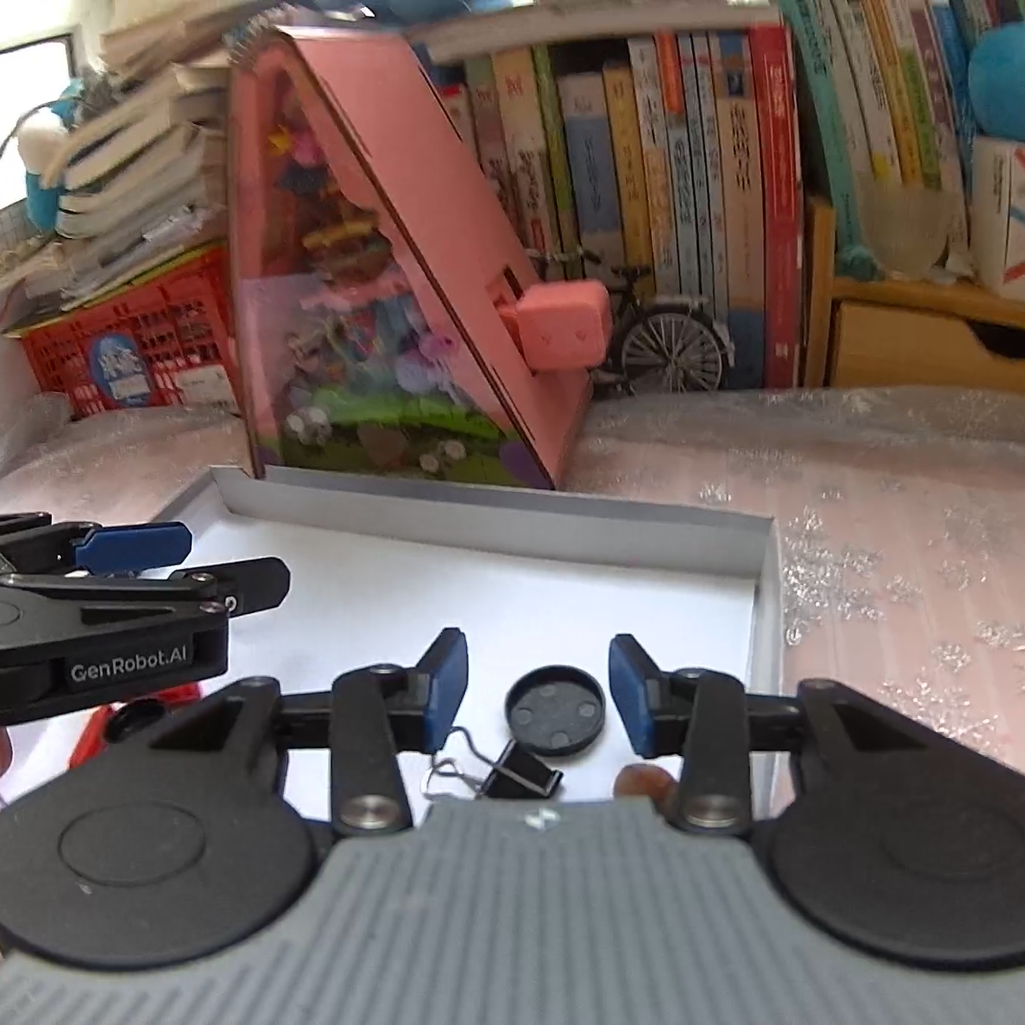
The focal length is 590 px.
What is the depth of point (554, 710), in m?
0.19
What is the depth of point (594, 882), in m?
0.05
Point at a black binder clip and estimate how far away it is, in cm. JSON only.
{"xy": [512, 777], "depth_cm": 16.1}
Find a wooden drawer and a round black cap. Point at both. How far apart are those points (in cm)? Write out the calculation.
Wooden drawer: pixel (978, 348), depth ≈ 25.7 cm
Round black cap: pixel (556, 710), depth ≈ 18.8 cm
Difference across the image ≈ 28.7 cm
Depth difference = 25.7 − 18.8 = 6.9 cm
Total distance = √(difference across the image² + depth difference²) = √(28.7² + 6.9²) = 29.5 cm
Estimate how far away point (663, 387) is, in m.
0.35
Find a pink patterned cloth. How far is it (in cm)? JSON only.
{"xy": [985, 592], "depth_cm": 20.1}
